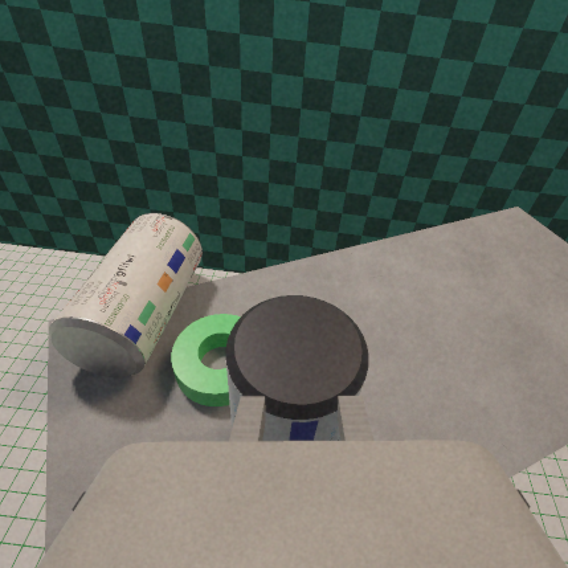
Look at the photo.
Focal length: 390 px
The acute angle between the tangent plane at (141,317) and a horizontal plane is 53 deg.
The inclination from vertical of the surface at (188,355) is 90 deg.
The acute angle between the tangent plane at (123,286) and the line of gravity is 73 deg.
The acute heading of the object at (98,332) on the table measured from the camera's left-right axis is 79 deg.
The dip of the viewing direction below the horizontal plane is 47 deg.
